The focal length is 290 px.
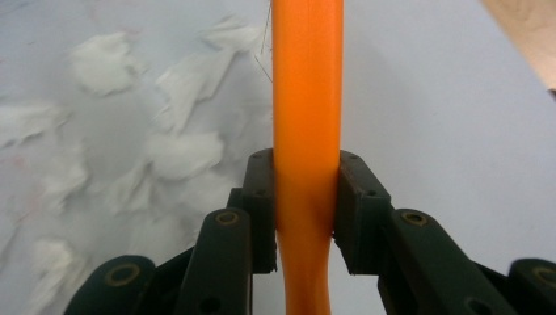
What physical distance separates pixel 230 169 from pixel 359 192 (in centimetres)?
14.2

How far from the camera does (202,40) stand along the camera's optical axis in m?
0.228

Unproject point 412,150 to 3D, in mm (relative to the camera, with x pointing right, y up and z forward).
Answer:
(105, 5, 220)

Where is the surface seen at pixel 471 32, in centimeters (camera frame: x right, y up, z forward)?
(16.7, 10.8, 24.4)

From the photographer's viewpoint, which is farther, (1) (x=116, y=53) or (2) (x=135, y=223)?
(1) (x=116, y=53)

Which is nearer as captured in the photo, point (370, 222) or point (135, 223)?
point (370, 222)

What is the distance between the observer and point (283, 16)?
79 millimetres

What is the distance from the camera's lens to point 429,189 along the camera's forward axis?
215mm

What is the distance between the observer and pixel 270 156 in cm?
10.7

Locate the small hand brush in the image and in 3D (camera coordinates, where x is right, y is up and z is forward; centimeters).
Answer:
(306, 118), at (0.9, 1.1, 8.5)

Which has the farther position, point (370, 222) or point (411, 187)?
point (411, 187)

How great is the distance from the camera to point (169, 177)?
20.5cm

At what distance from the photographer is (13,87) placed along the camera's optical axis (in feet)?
0.693

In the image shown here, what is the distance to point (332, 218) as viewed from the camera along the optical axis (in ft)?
0.307

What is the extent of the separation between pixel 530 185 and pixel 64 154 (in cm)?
35.1

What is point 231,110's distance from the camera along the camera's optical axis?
0.713 feet

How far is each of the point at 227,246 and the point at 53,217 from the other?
197 mm

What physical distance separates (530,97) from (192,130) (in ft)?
0.906
